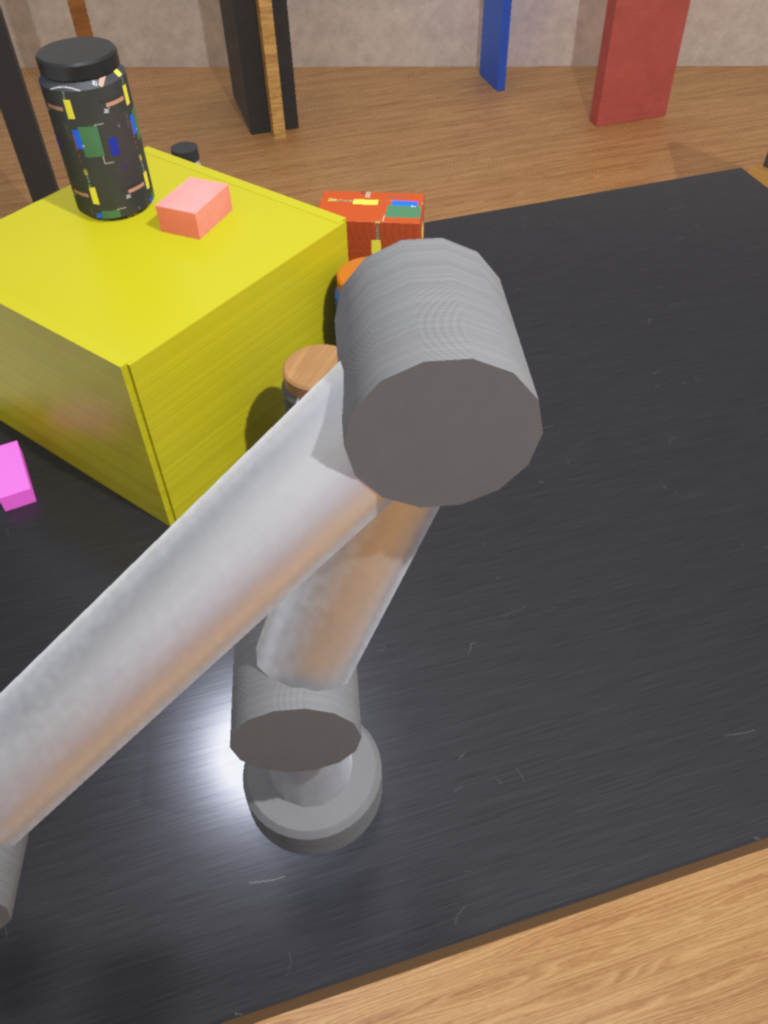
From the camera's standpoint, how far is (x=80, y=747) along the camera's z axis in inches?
14.18

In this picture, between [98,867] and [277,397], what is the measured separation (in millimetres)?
445

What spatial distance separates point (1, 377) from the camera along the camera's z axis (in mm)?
812

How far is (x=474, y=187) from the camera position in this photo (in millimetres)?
3071

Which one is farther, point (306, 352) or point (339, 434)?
point (306, 352)

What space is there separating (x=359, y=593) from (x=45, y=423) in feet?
1.784

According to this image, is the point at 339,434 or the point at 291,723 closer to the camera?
the point at 339,434

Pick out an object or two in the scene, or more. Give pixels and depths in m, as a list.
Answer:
- jar [95, 127]: 0.731 m

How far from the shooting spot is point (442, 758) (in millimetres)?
619

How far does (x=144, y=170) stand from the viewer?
0.788m

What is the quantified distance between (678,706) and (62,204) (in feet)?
2.393

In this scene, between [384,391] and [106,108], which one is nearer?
[384,391]

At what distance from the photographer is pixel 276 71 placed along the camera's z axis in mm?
3195

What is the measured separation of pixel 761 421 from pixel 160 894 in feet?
2.326

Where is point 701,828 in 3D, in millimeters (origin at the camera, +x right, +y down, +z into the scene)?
(220, 219, 580)

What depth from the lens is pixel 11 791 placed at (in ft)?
1.197

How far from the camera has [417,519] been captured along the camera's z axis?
1.186ft

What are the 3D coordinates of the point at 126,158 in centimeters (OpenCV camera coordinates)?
(-23.4, -32.2, 76.2)
